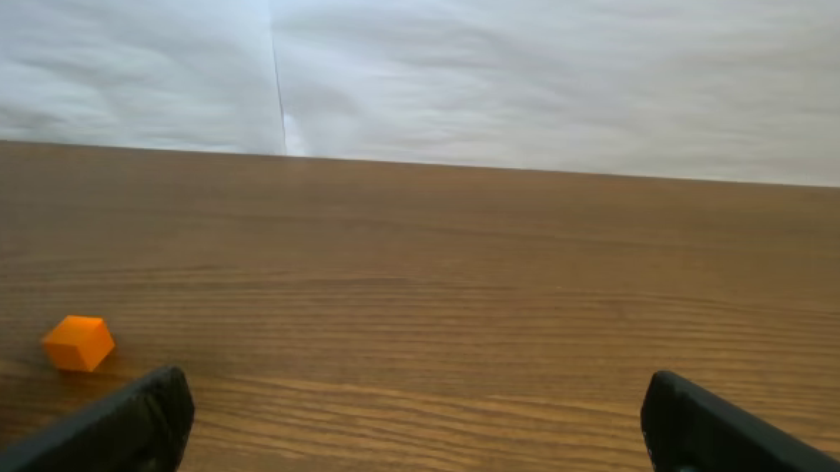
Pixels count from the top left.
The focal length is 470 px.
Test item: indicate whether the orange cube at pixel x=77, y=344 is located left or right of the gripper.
left
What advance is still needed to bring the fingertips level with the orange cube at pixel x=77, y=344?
16.6 cm
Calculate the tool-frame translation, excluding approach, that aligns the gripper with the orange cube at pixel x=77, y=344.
22.9 cm to the left, 12.7 cm down
